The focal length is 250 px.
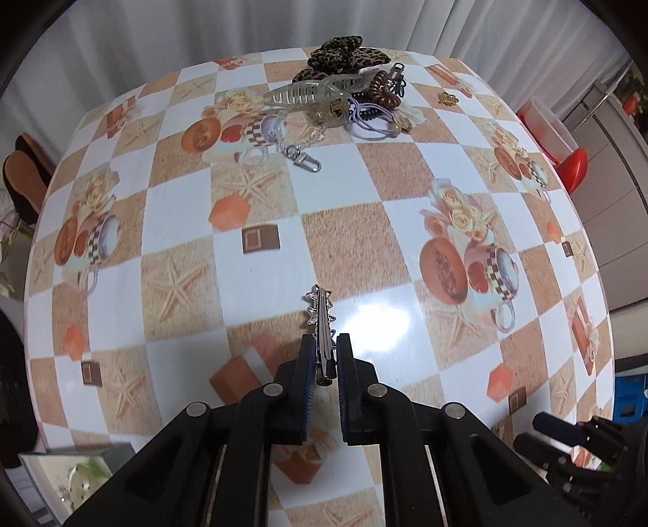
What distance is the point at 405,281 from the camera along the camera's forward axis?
0.546 ft

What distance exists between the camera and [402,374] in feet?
0.48

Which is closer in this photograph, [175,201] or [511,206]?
[175,201]

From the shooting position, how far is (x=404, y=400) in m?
0.07

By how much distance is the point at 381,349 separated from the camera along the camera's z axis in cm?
15.1

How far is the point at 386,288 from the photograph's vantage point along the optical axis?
0.16 metres

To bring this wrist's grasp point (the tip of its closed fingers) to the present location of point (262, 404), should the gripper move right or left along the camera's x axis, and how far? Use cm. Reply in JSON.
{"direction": "left", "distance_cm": 2.0}

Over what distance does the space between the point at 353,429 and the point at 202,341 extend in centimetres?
11.4

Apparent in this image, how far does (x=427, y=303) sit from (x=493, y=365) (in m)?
0.08

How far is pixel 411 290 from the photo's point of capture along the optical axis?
165 millimetres

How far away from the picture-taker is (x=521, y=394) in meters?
0.15

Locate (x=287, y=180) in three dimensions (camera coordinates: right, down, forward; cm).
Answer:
(-3.0, -7.4, 18.0)

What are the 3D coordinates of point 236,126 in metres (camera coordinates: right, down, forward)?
(-0.086, -0.143, 0.195)

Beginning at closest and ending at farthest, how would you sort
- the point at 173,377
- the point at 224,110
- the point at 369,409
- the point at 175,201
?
the point at 369,409
the point at 173,377
the point at 175,201
the point at 224,110

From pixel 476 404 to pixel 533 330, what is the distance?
0.09 m

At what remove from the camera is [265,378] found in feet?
0.46

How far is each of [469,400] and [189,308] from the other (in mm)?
207

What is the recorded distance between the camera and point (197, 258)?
0.508ft

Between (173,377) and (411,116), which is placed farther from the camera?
(411,116)

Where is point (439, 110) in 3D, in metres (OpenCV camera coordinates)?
(0.140, -0.208, 0.239)

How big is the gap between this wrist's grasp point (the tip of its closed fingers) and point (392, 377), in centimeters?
5.4

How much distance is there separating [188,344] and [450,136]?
12.43 inches

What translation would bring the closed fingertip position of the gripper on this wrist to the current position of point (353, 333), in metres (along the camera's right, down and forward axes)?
(0.017, 0.000, 0.022)

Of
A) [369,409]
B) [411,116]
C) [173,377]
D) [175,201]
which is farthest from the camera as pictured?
[411,116]

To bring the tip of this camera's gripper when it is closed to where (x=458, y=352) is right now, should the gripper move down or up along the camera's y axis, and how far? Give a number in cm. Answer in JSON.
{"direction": "down", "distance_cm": 1.9}

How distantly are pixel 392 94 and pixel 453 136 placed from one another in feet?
0.27

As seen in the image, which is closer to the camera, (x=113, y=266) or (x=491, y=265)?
(x=113, y=266)
